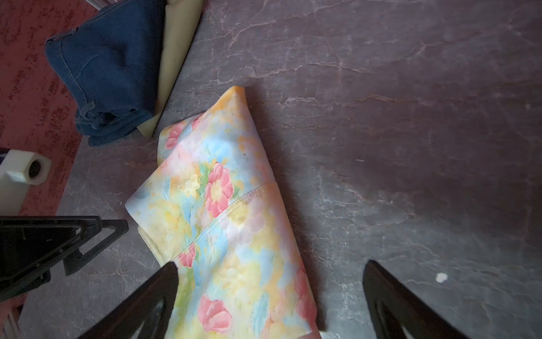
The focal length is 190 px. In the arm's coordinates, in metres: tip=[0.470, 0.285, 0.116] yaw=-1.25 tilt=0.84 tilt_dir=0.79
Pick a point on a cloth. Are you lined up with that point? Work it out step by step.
Cloth: pixel (207, 210)
Where the gripper would land if lowered straight down: (315, 249)
Offset right in the image: about -0.100 m
Offset up in the image: about 0.033 m
Image right, in the arm's axes = (cos(yaw), sin(yaw)) = (cos(-1.25), sin(-1.25)) = (0.315, -0.949)
Image up, in the arm's axes = (-sin(yaw), cos(yaw)) = (0.949, 0.315)
Move = offset right * image right + offset up * image up = -0.100 * (0.315, -0.949) + 0.033 * (0.949, 0.315) = (0.000, 0.105) m
New position = tip + move = (0.470, 0.285) + (0.000, 0.105) = (0.470, 0.390) m
Distance to move = sqrt(0.000^2 + 0.105^2) = 0.105 m
Lined up (within 0.02 m)? 0.105 >= 0.02, so no
